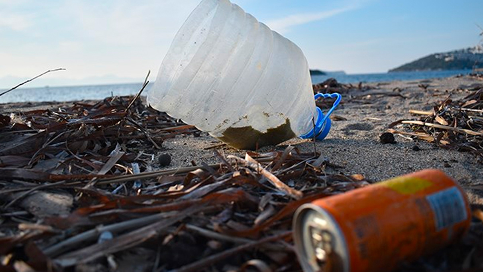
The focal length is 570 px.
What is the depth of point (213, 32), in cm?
67.9
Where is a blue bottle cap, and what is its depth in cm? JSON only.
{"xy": [322, 118], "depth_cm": 77.8}
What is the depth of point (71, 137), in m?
0.674
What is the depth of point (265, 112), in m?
0.693
